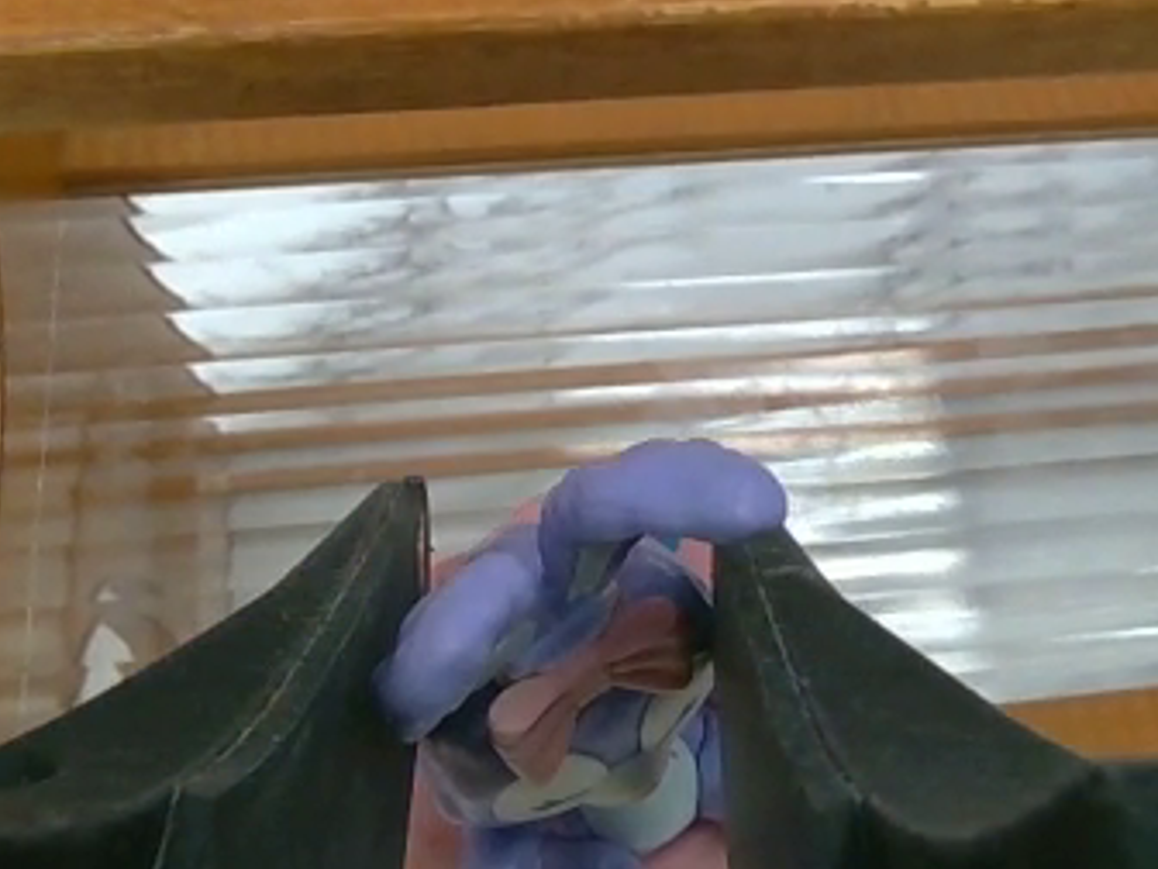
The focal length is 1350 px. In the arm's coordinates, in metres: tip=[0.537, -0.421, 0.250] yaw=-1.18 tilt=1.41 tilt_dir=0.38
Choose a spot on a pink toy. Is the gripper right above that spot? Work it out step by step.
Pink toy: pixel (546, 677)
Where the gripper would land: (571, 517)
Offset right in the picture ~ -0.003 m
Offset up in the picture ~ -0.019 m
Picture right, in the arm's axes = (cos(yaw), sin(yaw)) = (cos(-1.18), sin(-1.18)) = (0.381, -0.925)
Picture up, in the arm's axes = (-sin(yaw), cos(yaw)) = (0.925, 0.381)
Move = offset right * picture right + offset up * picture up = -0.003 * (0.381, -0.925) + (-0.019) * (0.925, 0.381) = (-0.019, -0.004) m
New position = tip + move = (0.537, -0.421) + (-0.019, -0.004) = (0.518, -0.425) m
Length of the move = sqrt((-0.019)**2 + (-0.004)**2) = 0.019 m
Lined up (within 0.02 m)? 0.019 < 0.02, so yes
